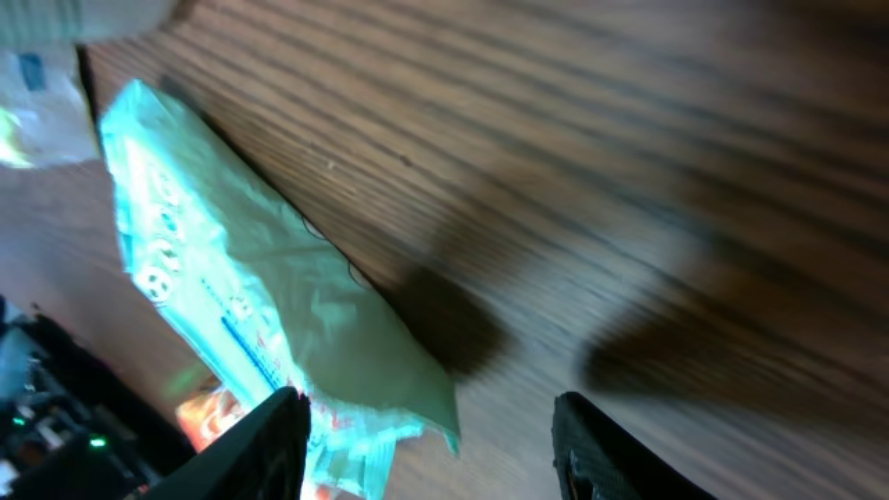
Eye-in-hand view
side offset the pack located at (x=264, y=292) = Left 1.6 in.
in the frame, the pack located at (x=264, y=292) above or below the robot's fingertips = Above.
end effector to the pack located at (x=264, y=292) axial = 0.8 in.
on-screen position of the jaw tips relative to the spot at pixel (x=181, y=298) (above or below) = Below.
